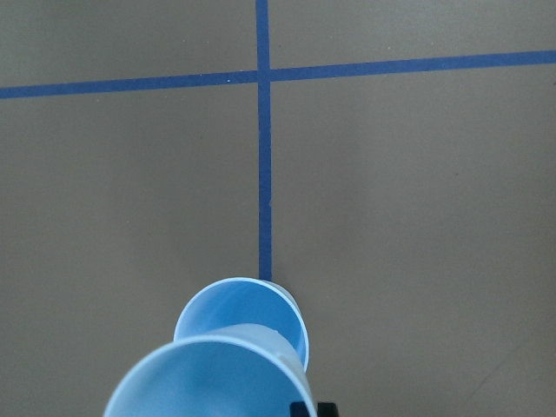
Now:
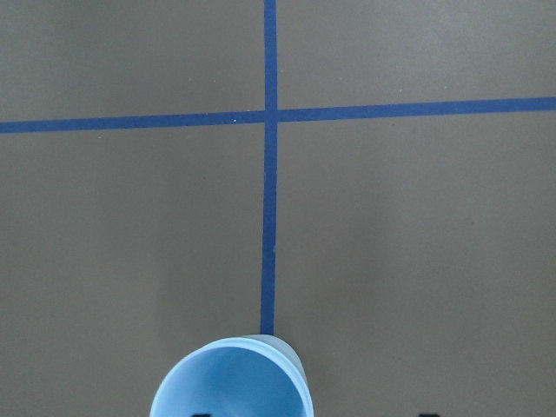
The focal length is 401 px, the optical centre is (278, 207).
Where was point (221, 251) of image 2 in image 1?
[219, 207]
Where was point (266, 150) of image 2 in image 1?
[260, 109]
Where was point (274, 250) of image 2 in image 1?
[270, 204]
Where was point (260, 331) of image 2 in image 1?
[259, 278]
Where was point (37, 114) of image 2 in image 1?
[35, 79]
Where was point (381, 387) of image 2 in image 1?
[371, 326]
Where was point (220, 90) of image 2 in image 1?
[213, 51]
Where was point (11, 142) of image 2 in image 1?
[12, 108]
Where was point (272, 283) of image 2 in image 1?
[269, 235]
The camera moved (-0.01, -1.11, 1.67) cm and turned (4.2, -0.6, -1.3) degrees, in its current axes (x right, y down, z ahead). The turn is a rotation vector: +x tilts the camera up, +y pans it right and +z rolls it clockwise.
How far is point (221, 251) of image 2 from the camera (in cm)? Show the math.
Same point in image 1: (219, 207)
Lens distortion: small
Without the rotation = (219, 207) rotated by (-4.2, 0.6, 1.3) degrees = (223, 235)
Parallax in y = 235 - 251 = -16 px
Pixels from centre = 235 - 207 = 28 px
Depth = (focal length * move down - pixels from centre * move ahead) / parallax = (401 * (-1.11) - 28 * 1.67) / (-16) = (-445.11 - 46.76) / (-16) = -491.87 / (-16) = 30.7 cm
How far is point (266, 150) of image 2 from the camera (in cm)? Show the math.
Same point in image 1: (260, 109)
Lens distortion: small
Without the rotation = (260, 109) rotated by (-4.2, 0.6, 1.3) degrees = (266, 139)
Parallax in y = 139 - 150 = -11 px
Pixels from centre = 139 - 207 = -68 px
Depth = (focal length * move down - pixels from centre * move ahead) / parallax = (401 * (-1.11) - (-68) * 1.67) / (-11) = (-445.11 - (-113.56)) / (-11) = -331.55 / (-11) = 30.1 cm
